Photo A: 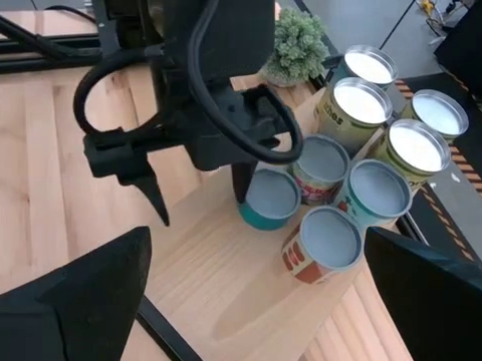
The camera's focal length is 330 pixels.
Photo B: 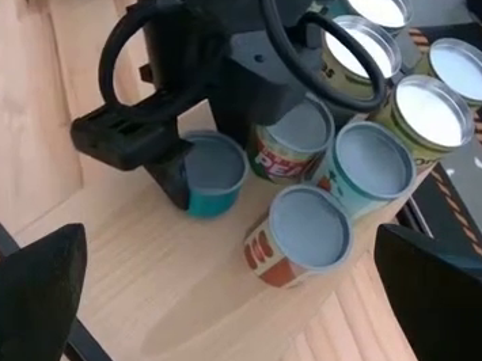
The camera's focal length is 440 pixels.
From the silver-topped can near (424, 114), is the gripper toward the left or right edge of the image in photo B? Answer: left
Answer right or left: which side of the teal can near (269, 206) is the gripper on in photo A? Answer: left
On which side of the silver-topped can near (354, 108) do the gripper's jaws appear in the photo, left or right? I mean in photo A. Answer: left
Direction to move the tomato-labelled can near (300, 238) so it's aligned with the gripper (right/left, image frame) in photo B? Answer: left
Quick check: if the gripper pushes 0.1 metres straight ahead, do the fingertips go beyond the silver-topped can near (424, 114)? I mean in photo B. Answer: nope
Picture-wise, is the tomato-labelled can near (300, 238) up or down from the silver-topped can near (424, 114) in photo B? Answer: down
